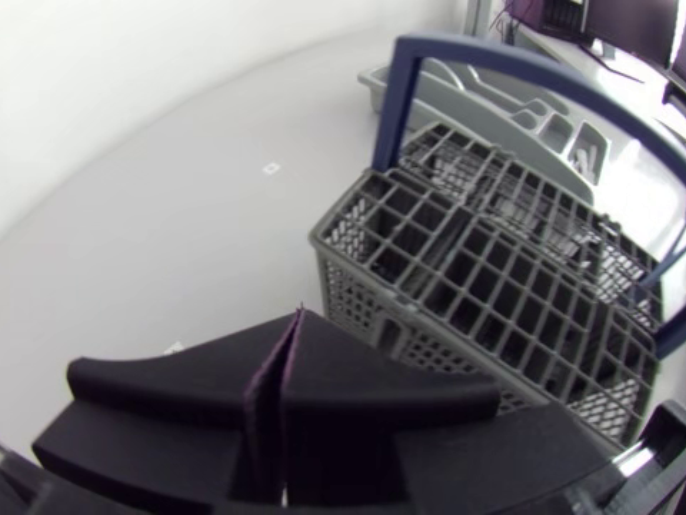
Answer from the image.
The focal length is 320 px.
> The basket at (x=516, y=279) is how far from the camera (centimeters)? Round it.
Roughly 16 cm
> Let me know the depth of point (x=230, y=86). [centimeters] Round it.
Roughly 50 cm
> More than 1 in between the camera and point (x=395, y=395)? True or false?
True
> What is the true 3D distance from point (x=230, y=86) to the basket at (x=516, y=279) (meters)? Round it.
Roughly 0.55 m
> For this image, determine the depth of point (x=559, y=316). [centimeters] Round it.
Roughly 14 cm
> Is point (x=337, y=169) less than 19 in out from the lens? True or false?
True
